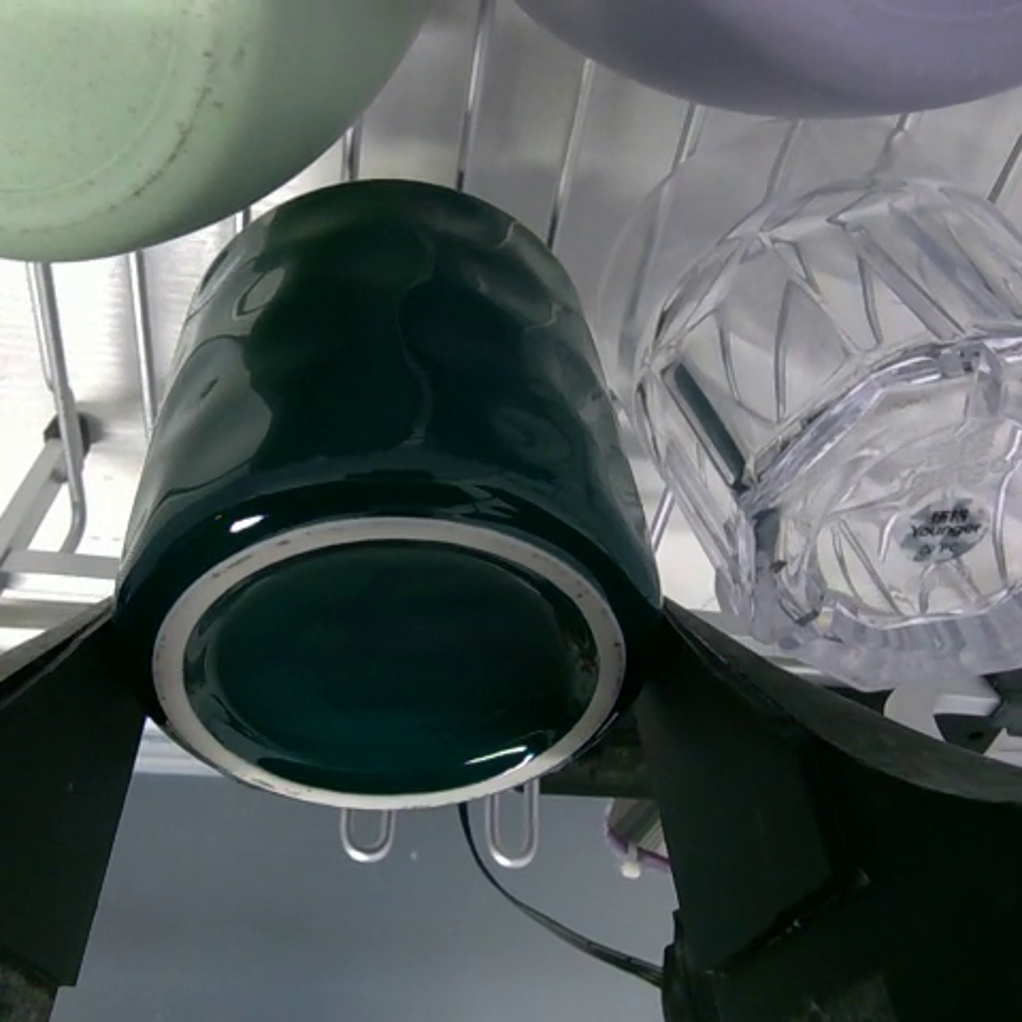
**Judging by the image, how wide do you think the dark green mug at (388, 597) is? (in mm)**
About 73 mm.

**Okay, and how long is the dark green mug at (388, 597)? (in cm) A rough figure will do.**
I'd say 11 cm.

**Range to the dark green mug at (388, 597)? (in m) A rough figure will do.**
Estimated at 0.11 m.

